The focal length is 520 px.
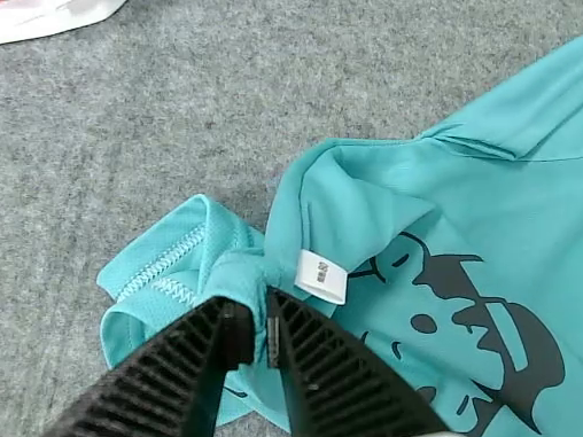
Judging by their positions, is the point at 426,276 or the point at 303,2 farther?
the point at 303,2

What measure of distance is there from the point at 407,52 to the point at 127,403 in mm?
271

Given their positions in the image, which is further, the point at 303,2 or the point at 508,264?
the point at 303,2

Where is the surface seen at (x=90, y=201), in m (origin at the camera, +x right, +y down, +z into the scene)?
(-0.106, -0.009, 0.270)

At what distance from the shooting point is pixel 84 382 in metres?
0.25

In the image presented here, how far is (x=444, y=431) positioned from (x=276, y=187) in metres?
0.21

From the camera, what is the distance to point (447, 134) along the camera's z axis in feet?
0.85

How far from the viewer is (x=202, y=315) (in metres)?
0.12

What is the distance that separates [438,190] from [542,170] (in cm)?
5.7

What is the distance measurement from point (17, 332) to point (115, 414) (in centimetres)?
19.4

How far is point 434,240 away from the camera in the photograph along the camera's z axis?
9.75 inches

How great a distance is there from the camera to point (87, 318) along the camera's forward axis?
25.5cm

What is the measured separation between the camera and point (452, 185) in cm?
25.6

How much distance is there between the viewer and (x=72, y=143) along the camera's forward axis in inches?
10.84

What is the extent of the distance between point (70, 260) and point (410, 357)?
0.17 metres

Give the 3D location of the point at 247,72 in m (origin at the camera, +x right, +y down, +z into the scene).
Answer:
(-0.025, -0.083, 0.294)

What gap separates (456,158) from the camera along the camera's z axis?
259 mm

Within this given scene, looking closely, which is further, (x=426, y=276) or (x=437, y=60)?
(x=437, y=60)

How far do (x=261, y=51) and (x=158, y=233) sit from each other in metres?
0.14

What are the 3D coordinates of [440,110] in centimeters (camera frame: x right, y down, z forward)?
(8.6, -6.2, 30.3)

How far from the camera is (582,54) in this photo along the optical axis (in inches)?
10.53
